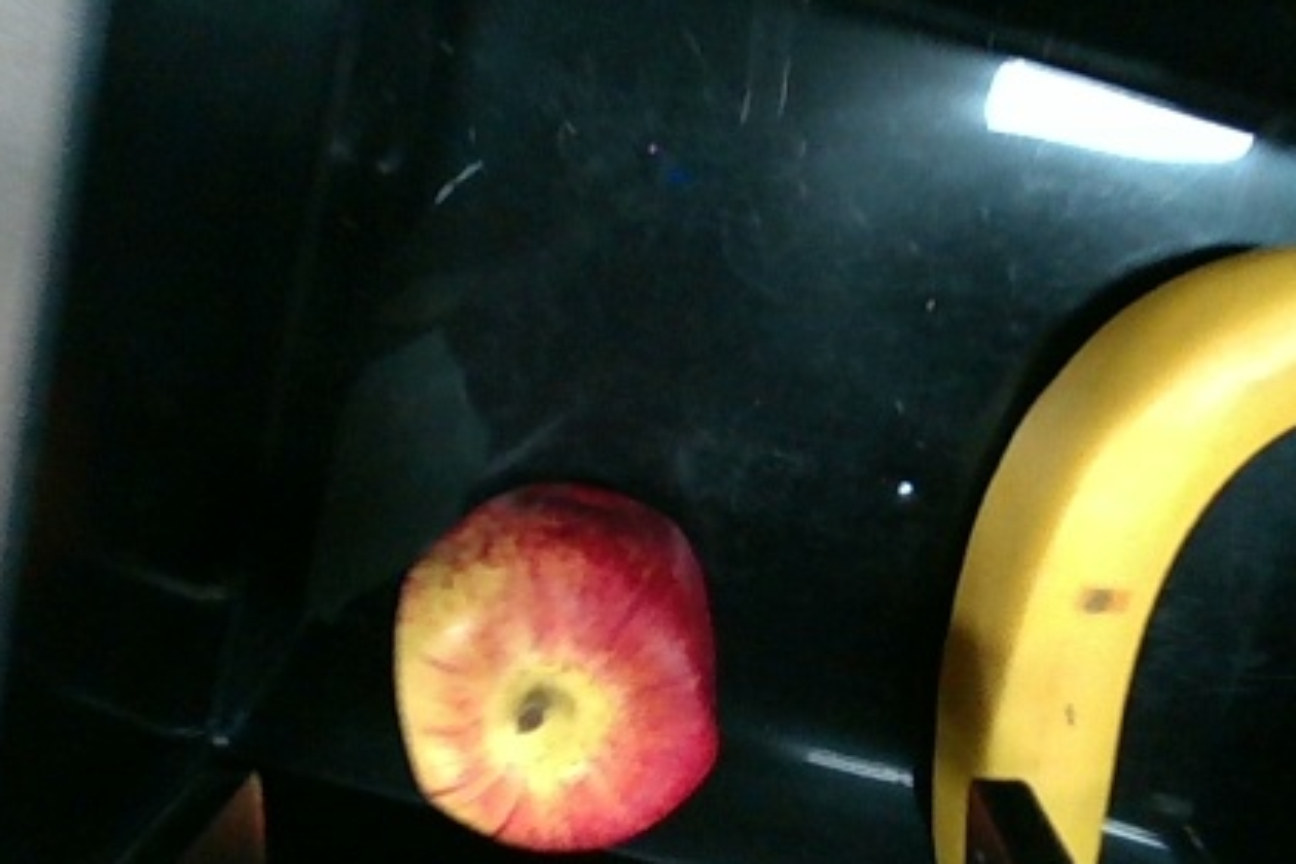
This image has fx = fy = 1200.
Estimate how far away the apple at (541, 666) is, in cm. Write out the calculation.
Actual size ~ 6.2 cm
Endpoints: (392, 673), (713, 660)
Size in the image = sqrt((713 - 392)**2 + (673 - 660)**2) = 321 px
Distance from the camera = focal length * actual size / size in the image = 1200 * 6.2 / 321 = 23.2 cm
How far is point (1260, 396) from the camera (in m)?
0.246
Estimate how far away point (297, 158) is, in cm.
26.2
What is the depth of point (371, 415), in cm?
28.6
